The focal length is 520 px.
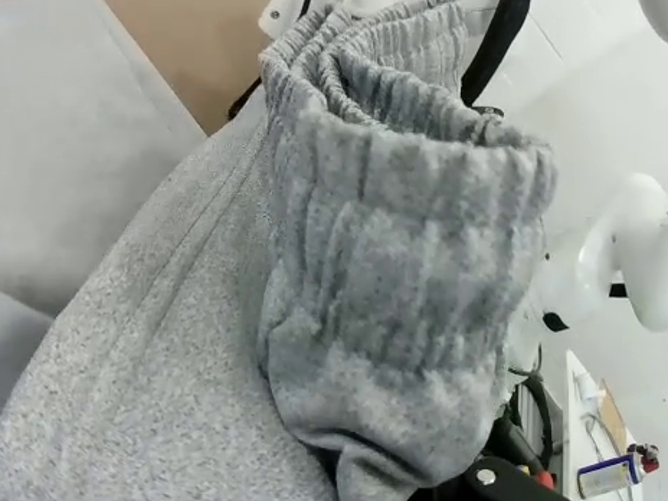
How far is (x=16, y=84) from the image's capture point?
0.27 meters

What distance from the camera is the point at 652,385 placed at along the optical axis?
2.13 meters

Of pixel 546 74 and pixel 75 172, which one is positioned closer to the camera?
pixel 75 172

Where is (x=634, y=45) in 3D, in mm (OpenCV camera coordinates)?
(1006, -665, 1433)

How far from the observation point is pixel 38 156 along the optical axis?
0.26 metres

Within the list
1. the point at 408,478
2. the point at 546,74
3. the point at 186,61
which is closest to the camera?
the point at 408,478

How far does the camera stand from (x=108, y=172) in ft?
0.97

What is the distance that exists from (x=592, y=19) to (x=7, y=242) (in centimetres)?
174.1

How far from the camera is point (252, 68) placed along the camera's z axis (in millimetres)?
455

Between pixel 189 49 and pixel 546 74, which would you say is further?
pixel 546 74

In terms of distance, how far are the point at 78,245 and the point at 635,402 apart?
2664mm

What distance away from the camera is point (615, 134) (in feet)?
5.37

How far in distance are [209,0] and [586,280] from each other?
0.59m

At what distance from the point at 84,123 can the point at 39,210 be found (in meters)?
0.07

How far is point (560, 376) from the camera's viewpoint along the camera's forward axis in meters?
1.02

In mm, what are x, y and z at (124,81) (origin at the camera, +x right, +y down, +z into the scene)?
(-147, -119, 333)

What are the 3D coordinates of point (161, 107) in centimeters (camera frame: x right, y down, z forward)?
(-12.3, -10.3, 35.1)

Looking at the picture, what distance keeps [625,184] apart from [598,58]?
1097mm

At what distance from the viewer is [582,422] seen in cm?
96.2

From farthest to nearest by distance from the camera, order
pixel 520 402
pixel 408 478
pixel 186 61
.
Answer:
1. pixel 520 402
2. pixel 186 61
3. pixel 408 478

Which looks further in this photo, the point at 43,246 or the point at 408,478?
the point at 43,246

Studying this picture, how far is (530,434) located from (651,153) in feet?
4.20

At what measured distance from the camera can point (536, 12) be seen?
4.862 ft
